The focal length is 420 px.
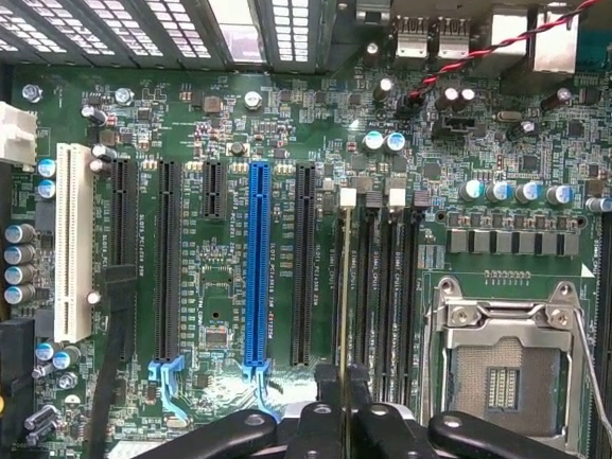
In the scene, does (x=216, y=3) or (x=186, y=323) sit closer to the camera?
(x=216, y=3)

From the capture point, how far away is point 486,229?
0.631 feet

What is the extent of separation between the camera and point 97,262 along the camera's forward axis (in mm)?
193

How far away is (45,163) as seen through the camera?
18.5 cm

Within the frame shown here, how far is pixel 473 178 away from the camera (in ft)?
0.635

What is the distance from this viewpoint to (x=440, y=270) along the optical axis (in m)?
0.193

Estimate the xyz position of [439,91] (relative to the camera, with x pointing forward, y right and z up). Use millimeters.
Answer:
(193, 62, 64)

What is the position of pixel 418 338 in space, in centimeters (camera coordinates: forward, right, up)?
(19.3, 5.3, -5.1)

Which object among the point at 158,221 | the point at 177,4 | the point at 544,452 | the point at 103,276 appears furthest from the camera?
the point at 158,221

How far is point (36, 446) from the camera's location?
0.637ft

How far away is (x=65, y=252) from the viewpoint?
0.180 m

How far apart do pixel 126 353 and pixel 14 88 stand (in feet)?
0.433

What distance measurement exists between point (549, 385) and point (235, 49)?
0.677ft

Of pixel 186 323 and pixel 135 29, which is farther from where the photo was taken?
pixel 186 323

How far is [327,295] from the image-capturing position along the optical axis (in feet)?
0.633

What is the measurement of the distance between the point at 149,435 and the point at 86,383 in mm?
38

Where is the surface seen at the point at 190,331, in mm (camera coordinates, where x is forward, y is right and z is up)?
(194, -54, -48)

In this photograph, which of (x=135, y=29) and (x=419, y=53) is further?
(x=419, y=53)

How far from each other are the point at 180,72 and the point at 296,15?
0.242 ft

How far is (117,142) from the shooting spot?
0.634 feet

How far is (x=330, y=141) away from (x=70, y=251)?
12.4cm

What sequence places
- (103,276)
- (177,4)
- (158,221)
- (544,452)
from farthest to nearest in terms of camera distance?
(158,221)
(103,276)
(177,4)
(544,452)

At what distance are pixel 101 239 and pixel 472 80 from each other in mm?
187
